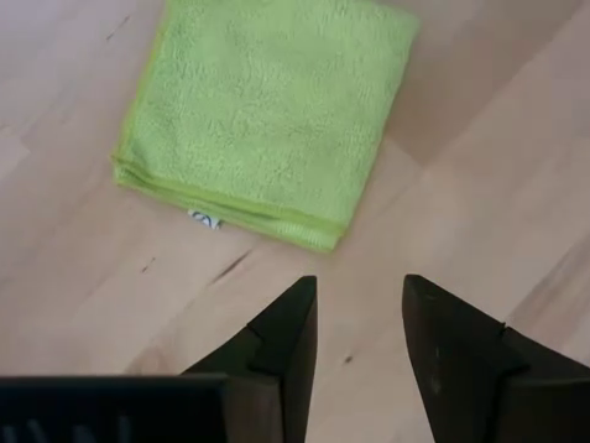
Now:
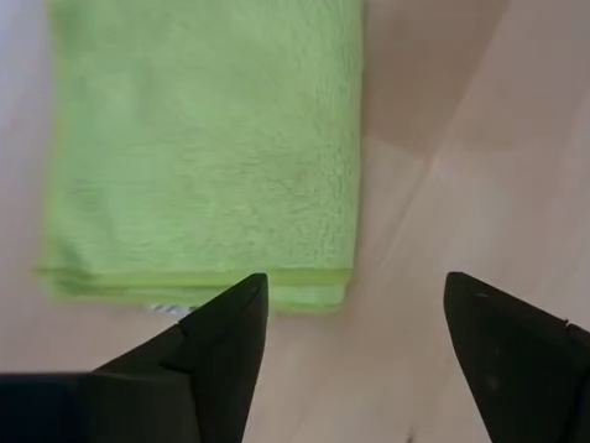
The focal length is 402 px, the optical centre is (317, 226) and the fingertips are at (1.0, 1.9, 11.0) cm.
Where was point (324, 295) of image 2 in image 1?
[323, 239]
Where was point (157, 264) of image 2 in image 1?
[204, 182]
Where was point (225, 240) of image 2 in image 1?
[262, 180]
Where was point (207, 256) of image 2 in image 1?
[245, 188]
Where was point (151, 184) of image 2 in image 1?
[216, 121]
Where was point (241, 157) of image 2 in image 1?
[290, 123]
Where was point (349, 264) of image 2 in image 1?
[346, 224]
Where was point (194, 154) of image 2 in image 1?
[255, 109]
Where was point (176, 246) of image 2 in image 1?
[222, 173]
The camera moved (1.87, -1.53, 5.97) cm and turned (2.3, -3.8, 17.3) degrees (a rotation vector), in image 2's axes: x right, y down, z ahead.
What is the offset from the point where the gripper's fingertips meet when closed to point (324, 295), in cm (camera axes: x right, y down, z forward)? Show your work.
In image 1: (323, 239)
Lens distortion: small
Without the rotation = (323, 239) rotated by (-2.3, 3.8, -17.3) degrees = (355, 249)
Parallax in y = 249 − 295 = -46 px
Pixels from centre = 249 − 226 = 23 px
Depth = (focal length × move down − pixels from centre × move ahead) / parallax = (402 × (-1.53) − 23 × 5.97) / (-46) = (-615.06 − 137.31) / (-46) = -752.37 / (-46) = 16.4 cm
Right of the camera = (x − centre x) × depth / focal length = (324 − 317) × 16.4 / 402 = 0.3 cm
Down from the camera = (y − centre y) × depth / focal length = (295 − 226) × 16.4 / 402 = 2.8 cm
Offset = (right, down, depth) − fingertips = (0.3, 2.8, 16.4) − (1.0, 1.9, 11.0) = (-0.7, 0.9, 5.4) cm
Is that point where the fingertips would close? no
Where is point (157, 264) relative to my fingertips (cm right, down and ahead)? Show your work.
In image 1: (204, 182)
Lens distortion: small
Without the rotation = (204, 182) rotated by (-2.3, 3.8, -17.3) degrees = (227, 230)
Parallax in x = 227 − 157 = 70 px
Pixels from centre = 227 − 317 = -90 px
Depth = (focal length × move right − pixels from centre × move ahead) / parallax = (402 × 1.87 − (-90) × 5.97) / 70 = (751.74 − (-537.3)) / 70 = 1289.04 / 70 = 18.4 cm
Right of the camera = (x − centre x) × depth / focal length = (157 − 317) × 18.4 / 402 = -7.3 cm
Down from the camera = (y − centre y) × depth / focal length = (264 − 226) × 18.4 / 402 = 1.7 cm
Offset = (right, down, depth) − fingertips = (-7.3, 1.7, 18.4) − (1.0, 1.9, 11.0) = (-8.3, -0.2, 7.4) cm
Is that point where the fingertips would close? no
